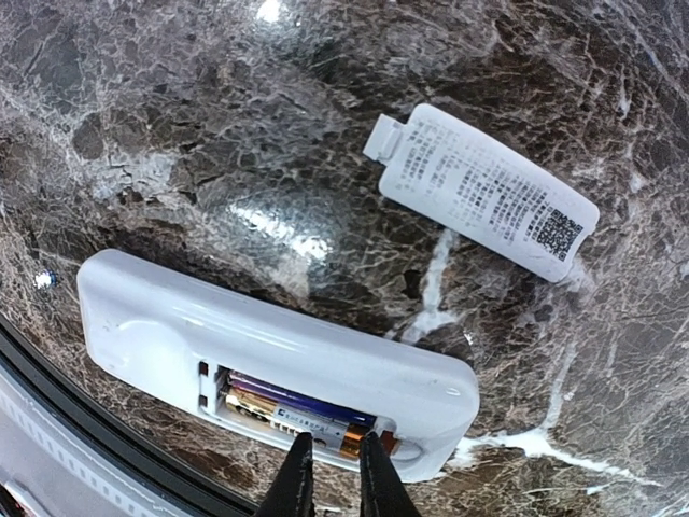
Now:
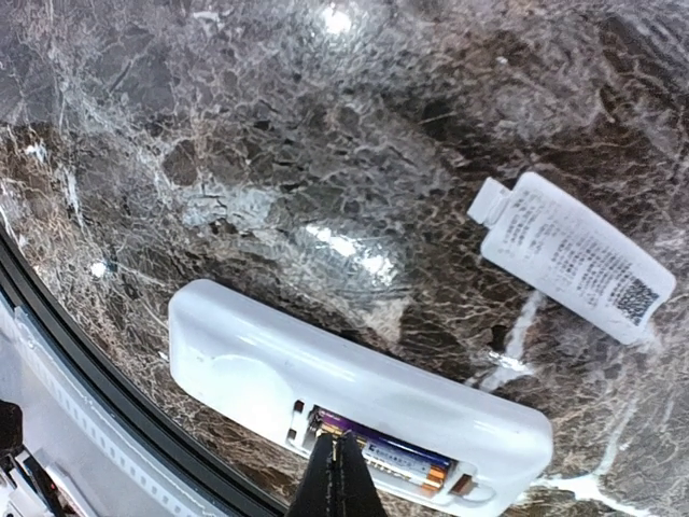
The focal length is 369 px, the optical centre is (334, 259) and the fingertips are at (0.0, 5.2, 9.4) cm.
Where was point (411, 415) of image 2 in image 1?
[318, 369]
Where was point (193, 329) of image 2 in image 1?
[97, 297]
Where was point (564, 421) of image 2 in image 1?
[499, 372]
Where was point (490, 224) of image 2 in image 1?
[385, 160]
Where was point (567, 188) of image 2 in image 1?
[467, 119]
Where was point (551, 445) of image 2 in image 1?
[478, 394]
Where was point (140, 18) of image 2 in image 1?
[51, 0]
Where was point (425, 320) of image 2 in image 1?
[333, 271]
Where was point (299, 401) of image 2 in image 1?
[203, 362]
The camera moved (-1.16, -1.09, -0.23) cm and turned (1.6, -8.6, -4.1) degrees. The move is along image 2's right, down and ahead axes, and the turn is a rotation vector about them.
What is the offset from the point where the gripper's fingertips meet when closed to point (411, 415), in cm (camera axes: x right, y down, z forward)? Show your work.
In image 1: (318, 369)
Lens distortion: too large to triangulate
Estimated depth ≈ 9.1 cm
Right of the camera ≈ 2.1 cm
Down from the camera ≈ 4.1 cm
Offset = (right, down, depth) − fingertips = (2.1, 4.1, 9.1) − (0.0, 5.2, 9.4) = (2.1, -1.1, -0.3) cm
Would the fingertips close on that exact spot? maybe
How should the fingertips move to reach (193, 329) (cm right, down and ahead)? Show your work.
In image 1: (97, 297)
Lens distortion: large, but it has little effect on this depth
With the camera's turn undone = (97, 297) rotated by (-1.6, 8.6, 4.1) degrees = (166, 290)
Shift in y = 290 − 329 = -39 px
Pixels from centre = 290 − 259 = 31 px
Depth = (focal length × move down − pixels from centre × move ahead) / shift = (369 × (-1.09) − 31 × (-0.23)) / (-39) = (-402.21 − (-7.13)) / (-39) = -395.08 / (-39) = 10.1 cm
Right of the camera ≈ -4.1 cm
Down from the camera ≈ 2.0 cm
Offset = (right, down, depth) − fingertips = (-4.1, 2.0, 10.1) − (0.0, 5.2, 9.4) = (-4.1, -3.2, 0.7) cm
Would the fingertips close on that exact spot? no
